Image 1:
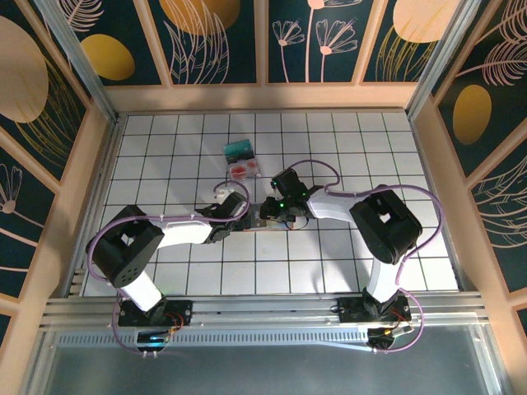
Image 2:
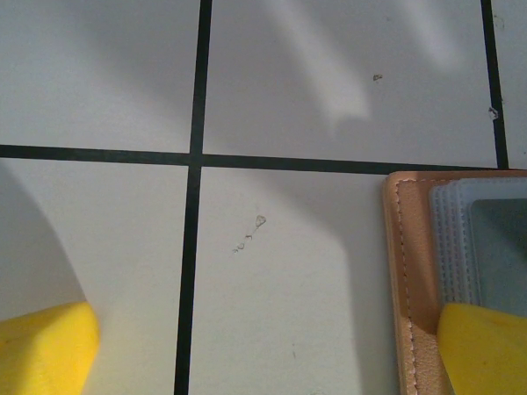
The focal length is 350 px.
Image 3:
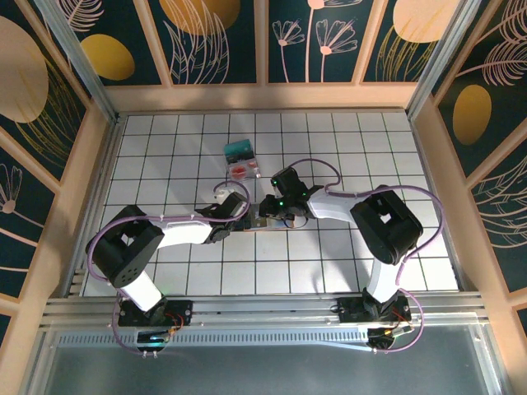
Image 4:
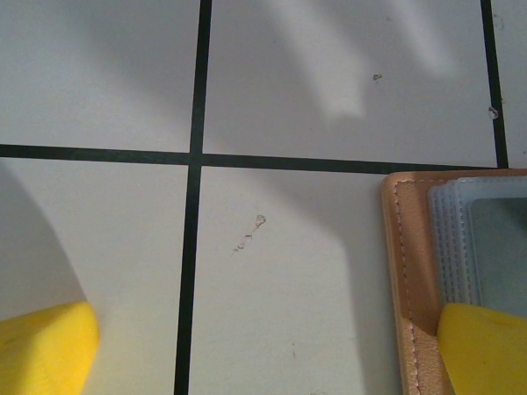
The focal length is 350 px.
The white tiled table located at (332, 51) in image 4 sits 12 centimeters from the camera.
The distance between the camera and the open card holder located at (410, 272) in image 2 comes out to 10 centimeters.
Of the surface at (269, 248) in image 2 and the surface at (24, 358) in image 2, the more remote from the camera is the surface at (269, 248) in image 2.
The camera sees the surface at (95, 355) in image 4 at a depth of 9 centimeters.
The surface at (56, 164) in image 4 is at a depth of 10 centimeters.
